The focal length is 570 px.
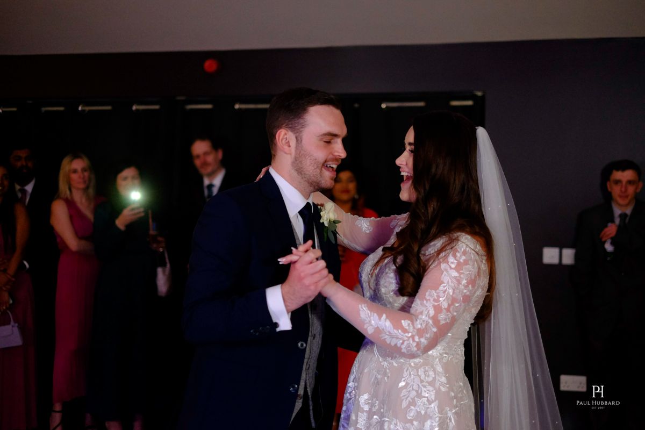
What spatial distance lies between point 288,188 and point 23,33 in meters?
4.01

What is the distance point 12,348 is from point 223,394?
327 cm

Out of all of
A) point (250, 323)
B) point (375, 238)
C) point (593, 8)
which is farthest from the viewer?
point (593, 8)

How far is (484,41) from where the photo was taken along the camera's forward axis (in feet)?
15.4

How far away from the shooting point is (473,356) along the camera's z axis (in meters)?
2.40

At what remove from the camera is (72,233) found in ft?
14.8

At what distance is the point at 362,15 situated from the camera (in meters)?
4.39

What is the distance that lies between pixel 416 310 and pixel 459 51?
11.4ft

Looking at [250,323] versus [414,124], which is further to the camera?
[414,124]

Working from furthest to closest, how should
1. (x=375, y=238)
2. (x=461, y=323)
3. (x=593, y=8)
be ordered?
(x=593, y=8)
(x=375, y=238)
(x=461, y=323)

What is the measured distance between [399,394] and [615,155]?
3.64 meters

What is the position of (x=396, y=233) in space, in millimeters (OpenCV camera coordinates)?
(290, 72, 2205)

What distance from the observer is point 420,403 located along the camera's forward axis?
196cm

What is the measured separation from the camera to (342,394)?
4121 millimetres

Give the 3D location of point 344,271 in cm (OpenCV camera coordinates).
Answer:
(17, 42, 422)

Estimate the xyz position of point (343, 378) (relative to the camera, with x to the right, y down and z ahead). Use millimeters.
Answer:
(154, 1181, 4098)

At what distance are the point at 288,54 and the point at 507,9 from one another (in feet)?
5.94

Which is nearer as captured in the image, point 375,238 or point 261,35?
point 375,238

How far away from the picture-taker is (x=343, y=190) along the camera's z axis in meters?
4.57

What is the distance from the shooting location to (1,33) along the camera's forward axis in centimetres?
488

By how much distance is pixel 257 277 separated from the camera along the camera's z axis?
1845 millimetres

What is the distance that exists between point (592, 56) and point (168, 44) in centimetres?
358

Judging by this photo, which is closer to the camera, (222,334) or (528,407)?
(222,334)
